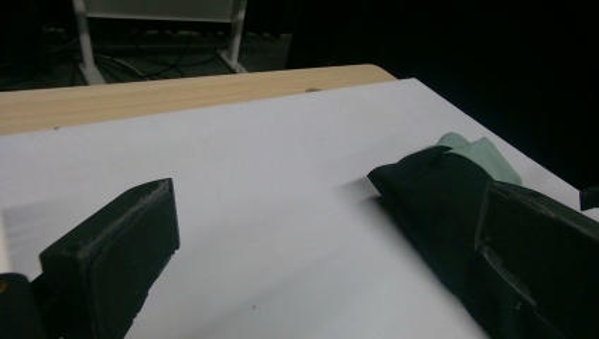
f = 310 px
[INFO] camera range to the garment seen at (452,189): 0.281 m
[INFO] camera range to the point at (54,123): 0.302 m
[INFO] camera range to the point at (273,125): 0.371 m
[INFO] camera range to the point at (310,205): 0.295 m
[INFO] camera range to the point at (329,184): 0.324 m
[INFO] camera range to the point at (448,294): 0.269 m
